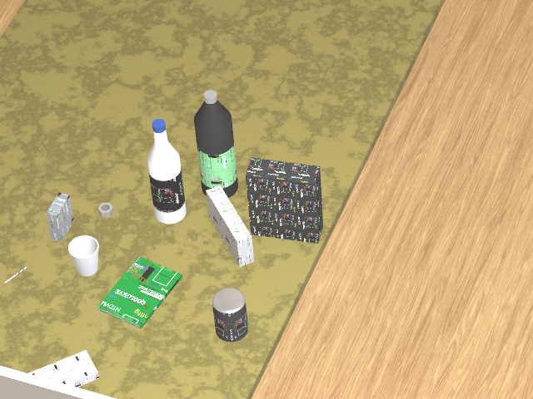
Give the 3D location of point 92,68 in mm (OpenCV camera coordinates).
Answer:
(-445, -335, 5375)

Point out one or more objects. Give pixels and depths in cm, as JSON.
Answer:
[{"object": "box", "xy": [230, 226], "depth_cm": 485.7}, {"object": "cup", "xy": [84, 254], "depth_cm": 491.4}]

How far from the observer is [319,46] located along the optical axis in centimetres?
538.5

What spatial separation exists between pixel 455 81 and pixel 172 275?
6.390 feet

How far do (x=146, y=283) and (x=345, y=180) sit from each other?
0.56 metres

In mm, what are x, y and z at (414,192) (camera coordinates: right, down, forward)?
(438, -21, 6246)

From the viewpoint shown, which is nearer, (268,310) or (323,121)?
(268,310)

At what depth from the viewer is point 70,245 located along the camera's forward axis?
486.6cm

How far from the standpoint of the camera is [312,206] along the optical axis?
4834 millimetres

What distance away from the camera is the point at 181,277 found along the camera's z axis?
4.87 m

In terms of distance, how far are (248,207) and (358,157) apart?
1.201ft

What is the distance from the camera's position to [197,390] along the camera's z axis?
15.264 ft

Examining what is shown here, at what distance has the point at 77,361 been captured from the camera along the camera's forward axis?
4.70 m

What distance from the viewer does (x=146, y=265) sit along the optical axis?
16.061ft

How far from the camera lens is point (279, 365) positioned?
19.133 ft

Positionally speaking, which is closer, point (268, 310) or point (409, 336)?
point (268, 310)

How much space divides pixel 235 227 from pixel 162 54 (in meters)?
0.72

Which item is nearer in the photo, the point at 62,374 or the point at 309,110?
the point at 62,374
